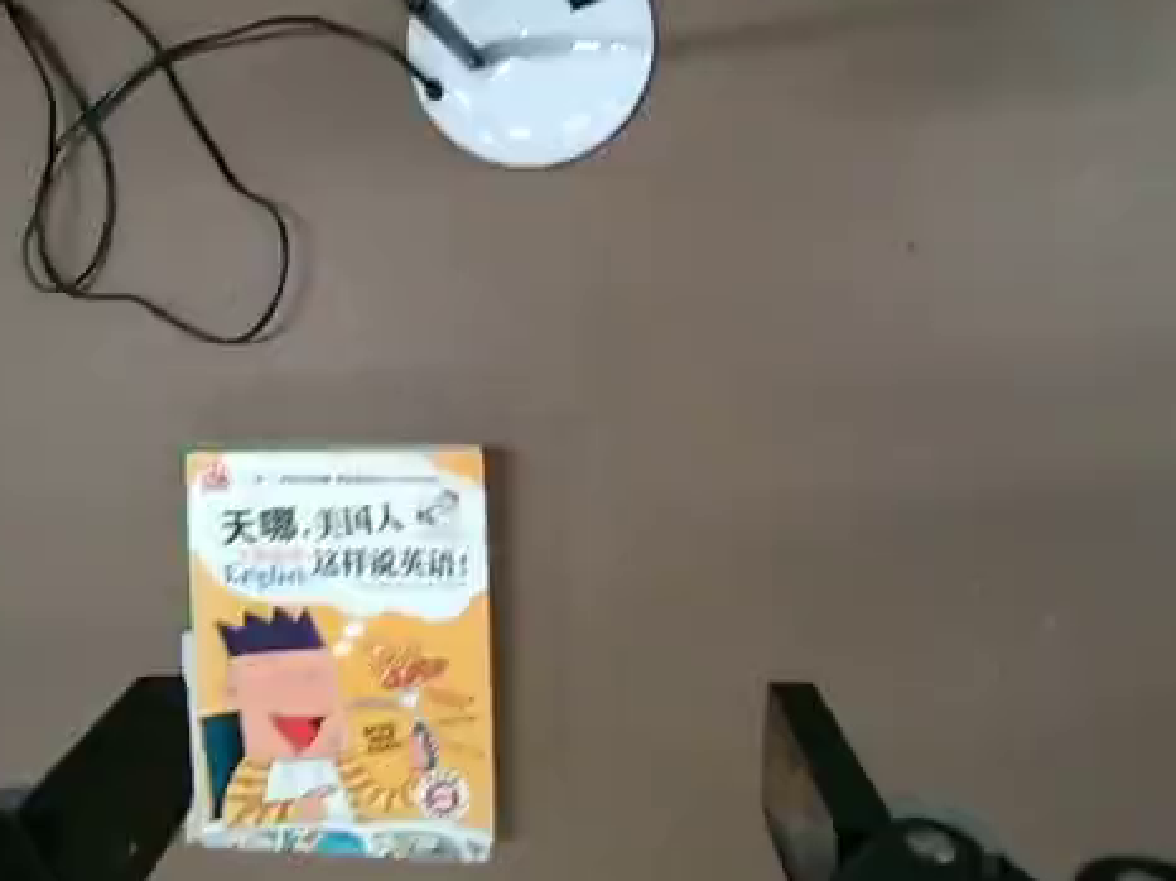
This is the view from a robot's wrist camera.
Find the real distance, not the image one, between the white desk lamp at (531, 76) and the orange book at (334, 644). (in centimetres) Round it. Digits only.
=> 35
